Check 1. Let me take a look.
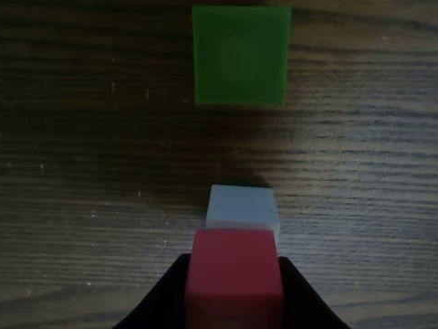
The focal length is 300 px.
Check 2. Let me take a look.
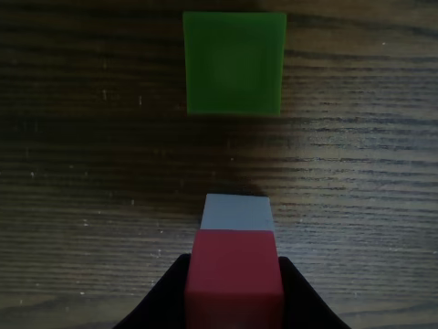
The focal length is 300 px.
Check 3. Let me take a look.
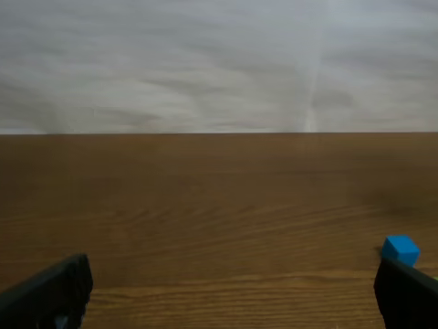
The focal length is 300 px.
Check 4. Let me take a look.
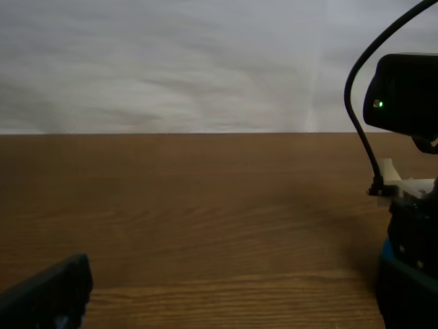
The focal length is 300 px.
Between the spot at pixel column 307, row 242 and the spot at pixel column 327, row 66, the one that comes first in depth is the spot at pixel column 307, row 242.
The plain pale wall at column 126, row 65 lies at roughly 570 mm from the camera.
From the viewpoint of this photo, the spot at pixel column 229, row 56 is 578 mm away.
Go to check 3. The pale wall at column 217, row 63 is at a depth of 583 mm.
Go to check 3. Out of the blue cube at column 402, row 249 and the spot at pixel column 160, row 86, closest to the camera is the blue cube at column 402, row 249.
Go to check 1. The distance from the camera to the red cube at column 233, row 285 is 76 mm.
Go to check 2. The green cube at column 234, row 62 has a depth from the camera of 80 mm.
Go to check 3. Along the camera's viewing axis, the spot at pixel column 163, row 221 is 390 mm out.
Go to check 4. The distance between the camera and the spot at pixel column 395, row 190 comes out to 303 mm.
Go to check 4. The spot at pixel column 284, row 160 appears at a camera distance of 550 mm.
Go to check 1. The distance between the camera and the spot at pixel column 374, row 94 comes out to 107 mm.
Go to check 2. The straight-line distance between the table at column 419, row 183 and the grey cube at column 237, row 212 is 75 mm.
